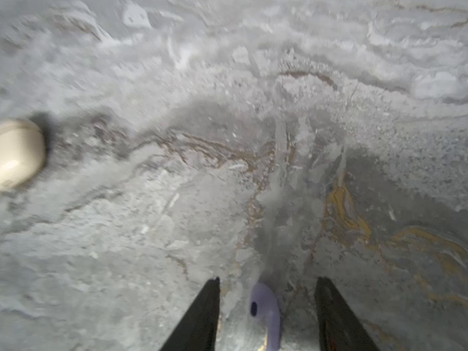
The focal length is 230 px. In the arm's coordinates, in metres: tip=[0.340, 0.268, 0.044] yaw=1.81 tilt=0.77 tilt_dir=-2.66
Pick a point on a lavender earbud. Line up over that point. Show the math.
Lavender earbud: pixel (264, 309)
Spot straight below the gripper: (279, 276)
Gap right in the picture ≈ -0.008 m
Gap up in the picture ≈ -0.016 m
Picture right, in the arm's axes = (cos(yaw), sin(yaw)) = (cos(1.81), sin(1.81)) = (-0.237, 0.972)
Picture up, in the arm's axes = (-sin(yaw), cos(yaw)) = (-0.972, -0.237)
Move = gap right × picture right + gap up × picture up = -0.008 × (-0.237, 0.972) + (-0.016) × (-0.972, -0.237) = (0.017, -0.004) m
Target = tip + move = (0.340, 0.268) + (0.017, -0.004) = (0.357, 0.264) m
Length of the move = √(0.017² + (-0.004)²) = 0.017 m
Lined up already (within 0.02 m)? 0.017 < 0.02, so yes
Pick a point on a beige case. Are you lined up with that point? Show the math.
Beige case: pixel (4, 159)
Spot straight below the gripper: (279, 276)
Gap right in the picture ≈ -0.191 m
Gap up in the picture ≈ 0.069 m
Picture right, in the arm's axes = (cos(yaw), sin(yaw)) = (cos(1.81), sin(1.81)) = (-0.237, 0.972)
Picture up, in the arm's axes = (-sin(yaw), cos(yaw)) = (-0.972, -0.237)
Move = gap right × picture right + gap up × picture up = -0.191 × (-0.237, 0.972) + 0.069 × (-0.972, -0.237) = (-0.022, -0.202) m
Target = tip + move = (0.340, 0.268) + (-0.022, -0.202) = (0.318, 0.066) m
Length of the move = √((-0.022)² + (-0.202)²) = 0.203 m
Lined up (within 0.02 m)? 0.203 ≥ 0.02, so no
